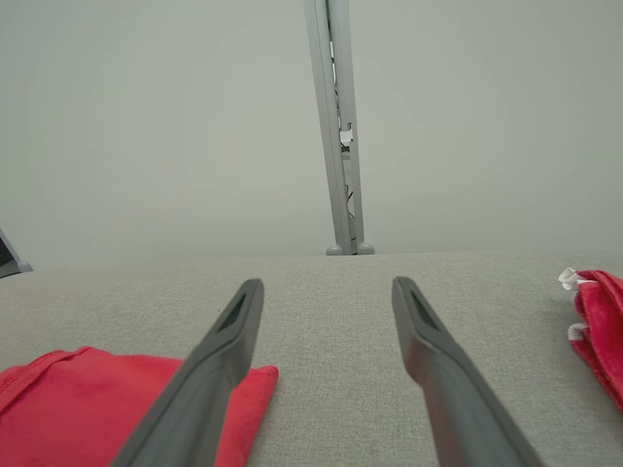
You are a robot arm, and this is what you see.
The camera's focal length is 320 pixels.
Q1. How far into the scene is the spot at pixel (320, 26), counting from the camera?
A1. roughly 60 cm

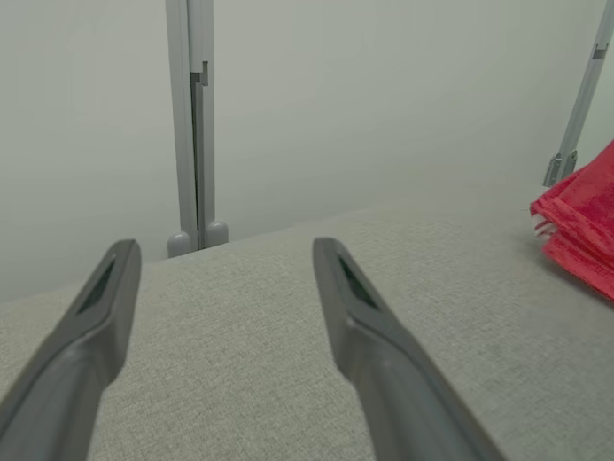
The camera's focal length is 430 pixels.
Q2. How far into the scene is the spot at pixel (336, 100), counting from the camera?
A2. roughly 77 cm

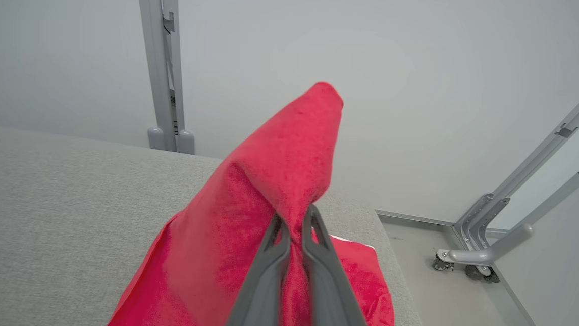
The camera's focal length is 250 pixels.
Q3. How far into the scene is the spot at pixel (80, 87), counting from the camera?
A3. roughly 59 cm

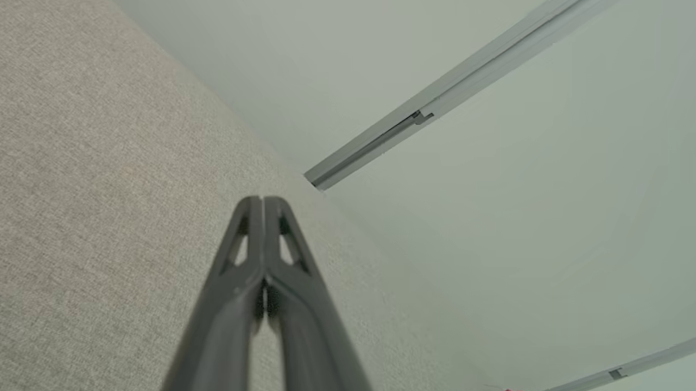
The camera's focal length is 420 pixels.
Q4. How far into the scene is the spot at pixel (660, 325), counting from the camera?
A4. roughly 123 cm

